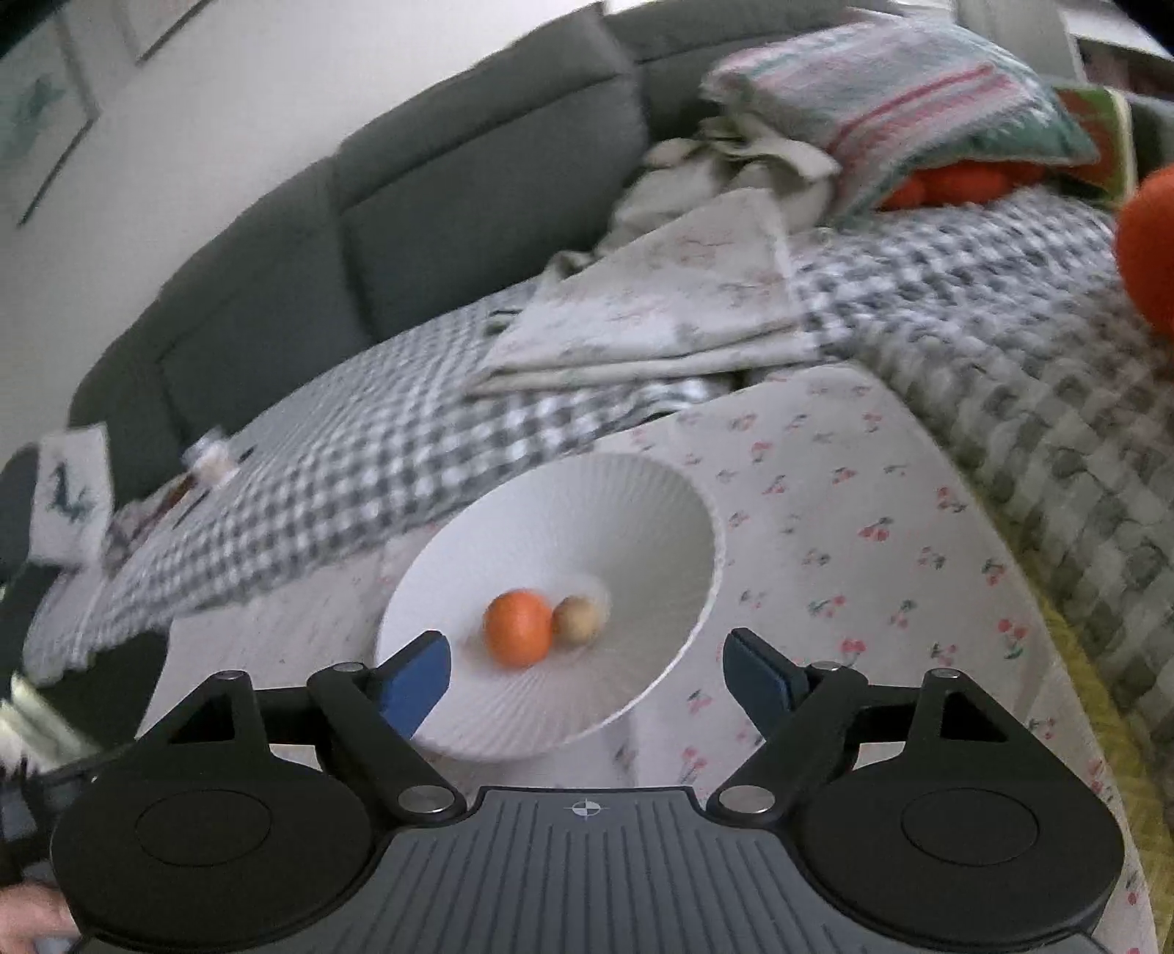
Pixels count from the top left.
Please give distance of the orange fruit at (x=518, y=628) from the small tan fruit at (x=580, y=618). (in centimetres) A rough figure will do. That's roughly 3 cm.
How wide should I open the fingers to get around the small tan fruit at (x=580, y=618) in centimetres? A rough figure will do. Something like 3 cm.
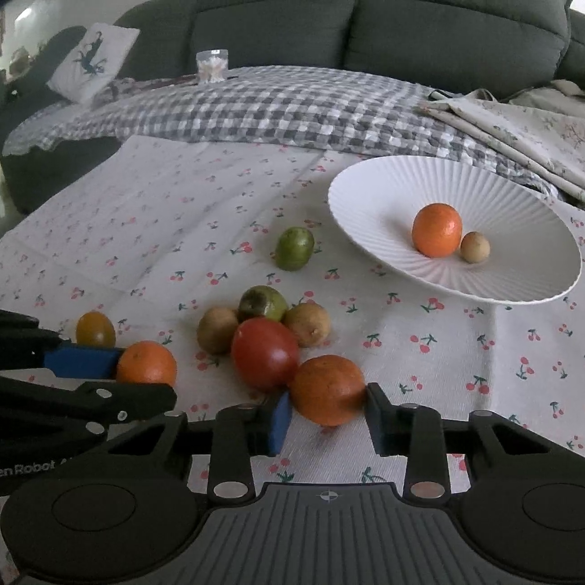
Please give distance of the white ribbed plate at (x=374, y=202) from the lime at (x=294, y=249). (in centimetres) A rough figure will do. That's roughly 9 cm.
How wide should I open the fingers to get around the lime at (x=294, y=249) in centimetres? A rough figure will do. Something like 3 cm.
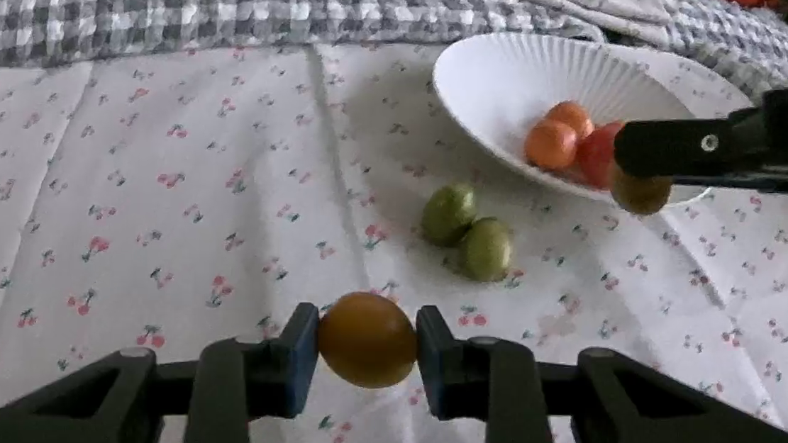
Please give distance of the table at (x=91, y=176) from the yellow-orange fruit at (x=368, y=339). (in centimetres) A rough figure will do. That's roughly 24 cm.
How wide should I open the fingers to get around the yellow-orange fruit at (x=368, y=339) in centimetres? A rough figure will do. Something like 3 cm.
